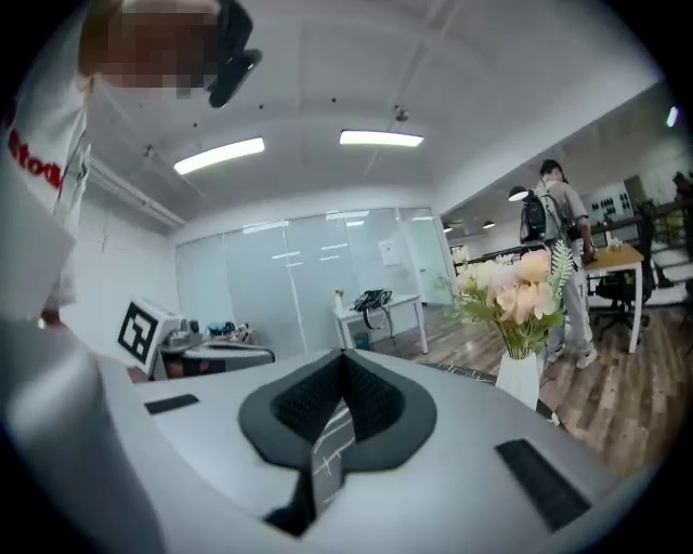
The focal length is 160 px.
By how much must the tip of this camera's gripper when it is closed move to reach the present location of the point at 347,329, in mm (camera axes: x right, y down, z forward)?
(13, 567, 1594)

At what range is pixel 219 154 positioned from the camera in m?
1.414

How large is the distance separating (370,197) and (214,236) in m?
3.037

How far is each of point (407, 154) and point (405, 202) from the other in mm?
1058

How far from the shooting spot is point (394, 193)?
319.3cm

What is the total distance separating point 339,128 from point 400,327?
3653mm

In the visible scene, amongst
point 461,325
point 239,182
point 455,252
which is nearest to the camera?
point 461,325

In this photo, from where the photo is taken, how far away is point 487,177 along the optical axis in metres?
2.015

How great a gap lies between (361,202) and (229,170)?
266.4 cm

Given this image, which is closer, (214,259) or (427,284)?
(214,259)

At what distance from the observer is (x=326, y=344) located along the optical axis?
259.7 centimetres

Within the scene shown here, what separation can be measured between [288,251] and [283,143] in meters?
1.907

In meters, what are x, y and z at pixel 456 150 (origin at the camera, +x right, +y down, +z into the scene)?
(2.141, -2.367, 2.376)

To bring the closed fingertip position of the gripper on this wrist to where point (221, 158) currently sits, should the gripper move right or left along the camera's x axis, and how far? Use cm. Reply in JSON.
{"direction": "left", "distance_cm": 155.6}

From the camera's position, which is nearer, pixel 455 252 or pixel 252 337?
pixel 252 337

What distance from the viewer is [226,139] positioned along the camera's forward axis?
1.796 m

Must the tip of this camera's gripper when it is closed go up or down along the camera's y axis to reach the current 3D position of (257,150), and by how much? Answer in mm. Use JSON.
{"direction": "up", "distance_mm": 1565}

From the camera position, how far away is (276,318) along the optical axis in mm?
2495

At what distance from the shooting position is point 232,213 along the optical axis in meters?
2.523

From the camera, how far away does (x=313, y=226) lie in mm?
2795

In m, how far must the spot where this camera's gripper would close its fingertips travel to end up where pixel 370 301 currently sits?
1.757

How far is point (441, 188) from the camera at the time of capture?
10.108 ft

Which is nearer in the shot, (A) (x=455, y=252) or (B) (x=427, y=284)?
(B) (x=427, y=284)

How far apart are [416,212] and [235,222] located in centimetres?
360.6

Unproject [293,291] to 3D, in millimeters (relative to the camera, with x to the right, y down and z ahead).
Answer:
(-867, 322, 2607)

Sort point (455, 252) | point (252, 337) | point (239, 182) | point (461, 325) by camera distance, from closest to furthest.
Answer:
point (252, 337)
point (461, 325)
point (239, 182)
point (455, 252)

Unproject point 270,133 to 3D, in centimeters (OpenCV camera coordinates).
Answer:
(-122.4, -222.5, 200.0)
